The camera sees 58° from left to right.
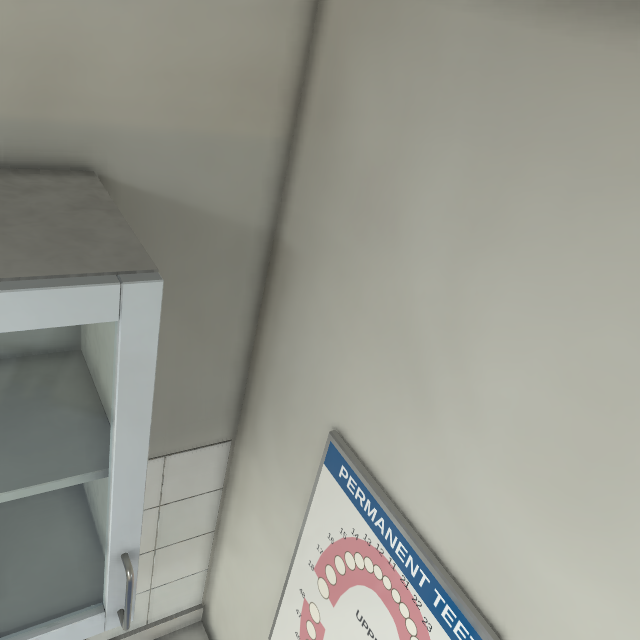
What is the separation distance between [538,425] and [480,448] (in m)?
0.091

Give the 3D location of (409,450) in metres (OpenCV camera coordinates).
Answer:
(0.121, 0.176, 0.777)

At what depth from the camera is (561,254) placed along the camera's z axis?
1.821ft

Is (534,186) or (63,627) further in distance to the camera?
(63,627)

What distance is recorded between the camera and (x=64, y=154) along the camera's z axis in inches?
30.73

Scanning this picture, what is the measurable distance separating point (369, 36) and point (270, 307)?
0.496m

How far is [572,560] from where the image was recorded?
1.904 feet

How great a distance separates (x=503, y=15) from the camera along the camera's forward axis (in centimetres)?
58.2

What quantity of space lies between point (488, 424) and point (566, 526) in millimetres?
129

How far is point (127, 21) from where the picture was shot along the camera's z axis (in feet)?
2.408

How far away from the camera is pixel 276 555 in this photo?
1.161 metres

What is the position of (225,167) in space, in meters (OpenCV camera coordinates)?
(-0.150, -0.242, 0.912)

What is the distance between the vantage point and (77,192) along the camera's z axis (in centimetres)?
73.3

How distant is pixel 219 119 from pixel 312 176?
0.537 ft

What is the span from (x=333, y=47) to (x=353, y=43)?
4.9 cm

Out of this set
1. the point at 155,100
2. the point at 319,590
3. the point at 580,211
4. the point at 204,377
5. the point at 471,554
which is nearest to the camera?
the point at 580,211

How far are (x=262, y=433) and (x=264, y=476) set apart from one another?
91 millimetres

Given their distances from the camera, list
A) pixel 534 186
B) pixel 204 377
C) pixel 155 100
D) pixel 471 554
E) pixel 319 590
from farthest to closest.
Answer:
pixel 204 377, pixel 319 590, pixel 155 100, pixel 471 554, pixel 534 186

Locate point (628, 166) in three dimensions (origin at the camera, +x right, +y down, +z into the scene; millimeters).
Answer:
(264, -131, 493)

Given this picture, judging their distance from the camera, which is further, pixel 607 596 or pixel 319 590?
pixel 319 590

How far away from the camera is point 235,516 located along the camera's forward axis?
1.324 metres

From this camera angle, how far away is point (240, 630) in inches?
54.00

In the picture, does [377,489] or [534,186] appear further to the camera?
[377,489]
